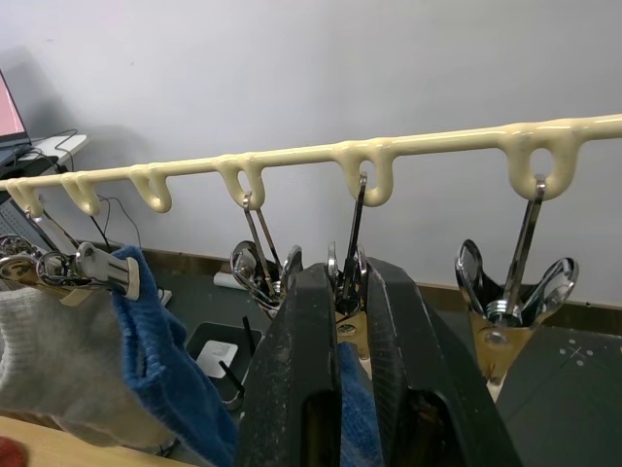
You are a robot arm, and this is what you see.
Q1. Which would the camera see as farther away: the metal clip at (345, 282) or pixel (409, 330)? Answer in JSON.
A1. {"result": "metal clip at (345, 282)"}

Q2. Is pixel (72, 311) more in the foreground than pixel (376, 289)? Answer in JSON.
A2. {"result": false}

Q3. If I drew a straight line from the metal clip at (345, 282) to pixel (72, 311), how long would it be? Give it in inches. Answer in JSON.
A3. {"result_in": 6.9}

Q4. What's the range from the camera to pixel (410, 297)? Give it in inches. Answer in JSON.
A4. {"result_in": 3.1}

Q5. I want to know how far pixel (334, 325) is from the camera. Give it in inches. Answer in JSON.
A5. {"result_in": 2.8}

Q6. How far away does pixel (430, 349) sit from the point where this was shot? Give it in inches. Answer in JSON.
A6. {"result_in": 2.6}

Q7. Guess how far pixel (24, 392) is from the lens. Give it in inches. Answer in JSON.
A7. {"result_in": 7.8}

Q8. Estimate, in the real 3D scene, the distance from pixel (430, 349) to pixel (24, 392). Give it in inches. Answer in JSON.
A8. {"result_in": 9.0}

